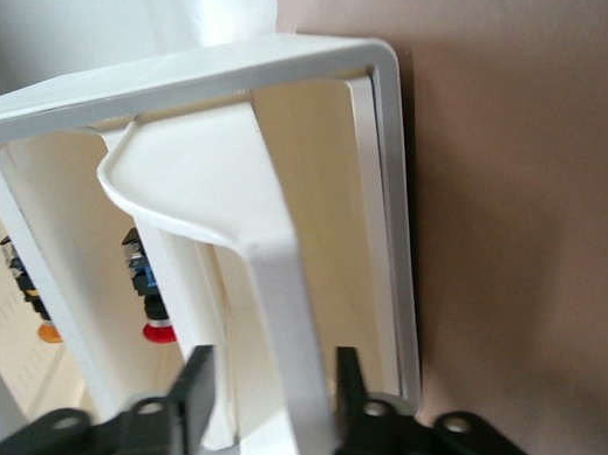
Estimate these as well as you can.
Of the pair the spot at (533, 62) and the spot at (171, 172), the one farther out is the spot at (171, 172).
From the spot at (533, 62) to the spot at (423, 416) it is 0.281 m.
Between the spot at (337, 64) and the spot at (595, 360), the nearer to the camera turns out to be the spot at (595, 360).
